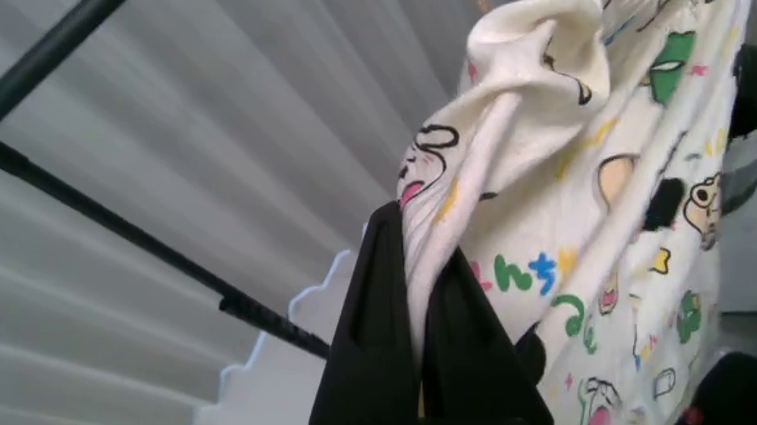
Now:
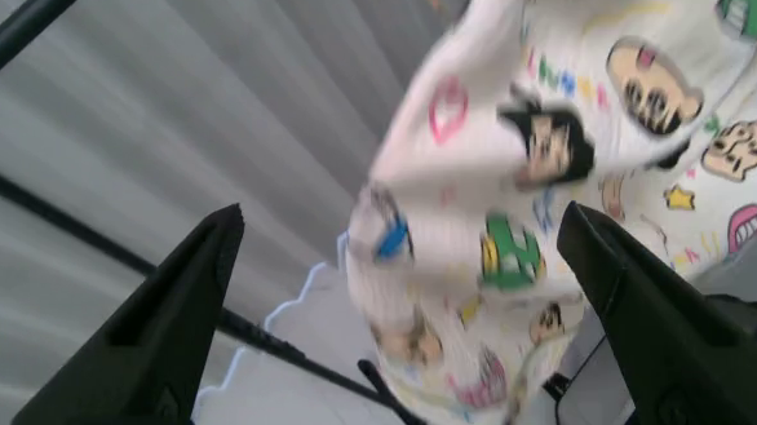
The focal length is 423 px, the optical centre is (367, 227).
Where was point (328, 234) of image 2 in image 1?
[353, 220]
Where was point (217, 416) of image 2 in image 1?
[239, 394]
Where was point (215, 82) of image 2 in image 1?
[248, 68]
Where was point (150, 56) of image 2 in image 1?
[186, 41]
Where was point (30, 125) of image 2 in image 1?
[70, 108]
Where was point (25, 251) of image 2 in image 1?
[63, 229]
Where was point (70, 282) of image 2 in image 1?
[104, 260]
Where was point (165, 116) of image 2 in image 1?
[199, 102]
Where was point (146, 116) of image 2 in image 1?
[181, 101]
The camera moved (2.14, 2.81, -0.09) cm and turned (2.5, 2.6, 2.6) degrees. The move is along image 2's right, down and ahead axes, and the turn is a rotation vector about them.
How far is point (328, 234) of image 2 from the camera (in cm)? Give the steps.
Match in image 1: (353, 220)
Lens distortion: small
Corrected for the turn = (353, 220) rotated by (-2.5, -2.6, -2.6) degrees = (334, 240)
Parallax in x = 334 - 328 = 6 px, too small to triangulate
Depth ~ 155.8 cm
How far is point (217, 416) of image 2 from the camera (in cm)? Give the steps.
Match in image 1: (239, 394)
Lens distortion: small
Corrected for the turn = (239, 394) rotated by (-2.5, -2.6, -2.6) degrees = (224, 425)
Parallax in y = 425 - 416 = 9 px, too small to triangulate
Depth ~ 146.1 cm
